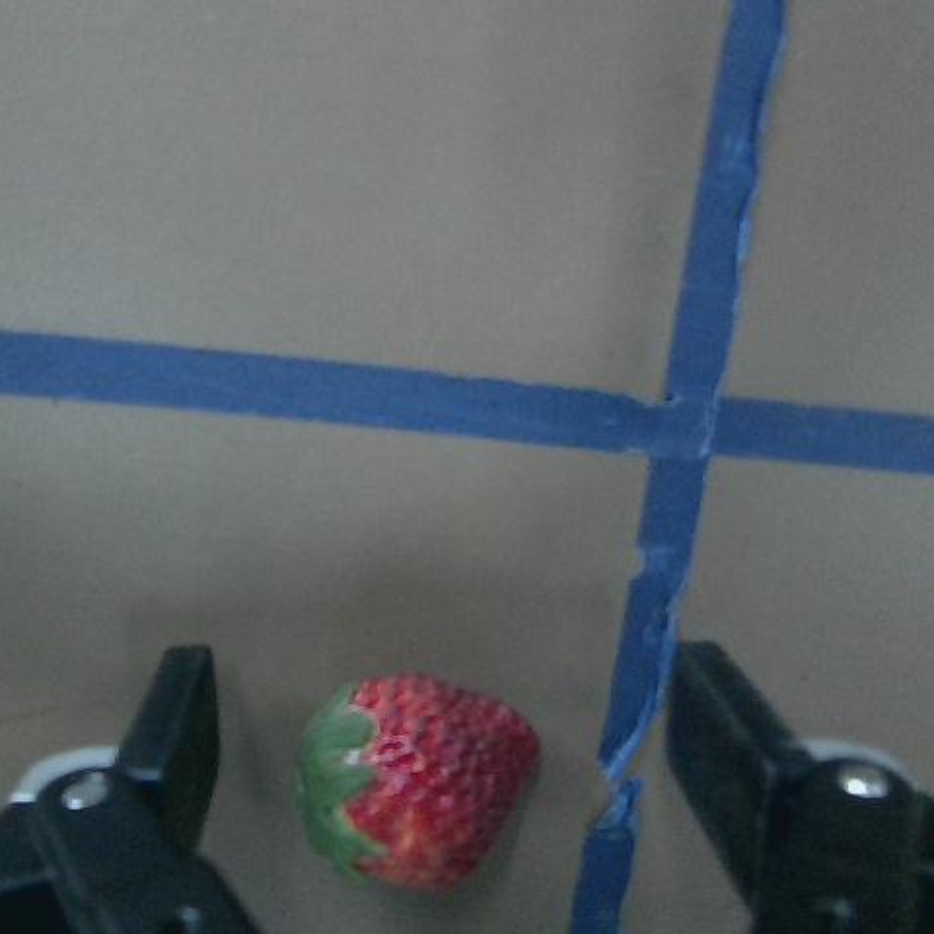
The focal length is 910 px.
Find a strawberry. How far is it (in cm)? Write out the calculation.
Pixel: (413, 759)
Opposite edges: (300, 746), (507, 815)
Span in the image = sqrt((507 - 300)^2 + (815 - 746)^2) = 218 px
Physical span ≈ 3.5 cm
Distance = focal length * physical span / span in the image = 910 * 3.5 / 218 = 14.6 cm
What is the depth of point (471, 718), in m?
0.14
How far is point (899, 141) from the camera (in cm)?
14.1
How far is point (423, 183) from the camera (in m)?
0.14
